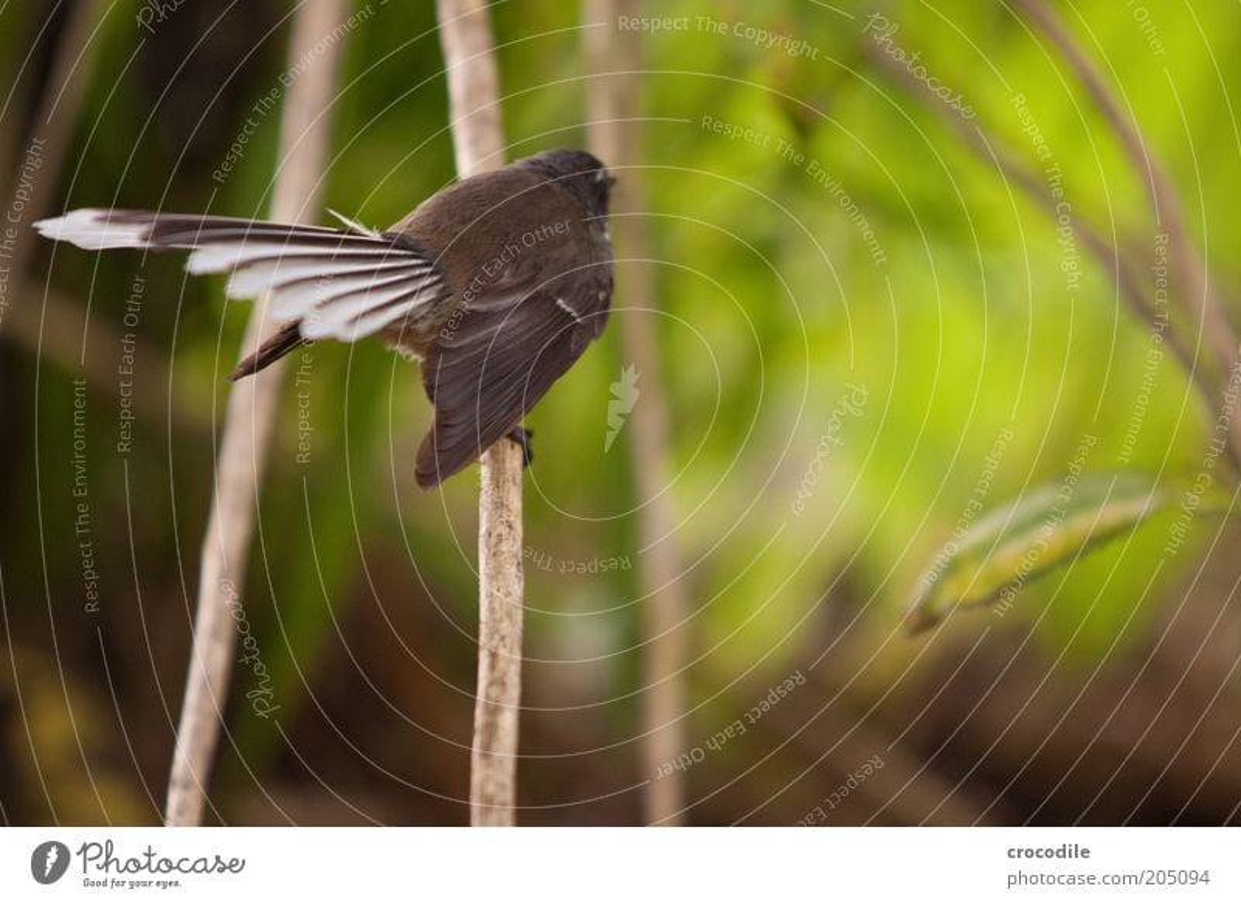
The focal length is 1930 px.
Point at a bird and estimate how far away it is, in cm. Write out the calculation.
Position in the image: (419, 289)
Opposite edges: (33, 224), (610, 303)
Size in pixels = √((610 − 33)² + (303 − 224)²) = 582 px
Actual size ≈ 14.3 cm
Distance = focal length × actual size / size in pixels = 1930 × 14.3 / 582 = 47.4 cm
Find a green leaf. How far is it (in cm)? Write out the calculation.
Position in the image: (1040, 539)
Opposite edges: (916, 598), (1216, 489)
Size in pixels = √((1216 − 916)² + (598 − 489)²) = 319 px
Actual size ≈ 7.6 cm
Distance = focal length × actual size / size in pixels = 1930 × 7.6 / 319 = 46.0 cm
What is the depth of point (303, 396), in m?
0.56
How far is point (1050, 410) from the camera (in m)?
0.55
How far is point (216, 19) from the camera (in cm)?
56.0
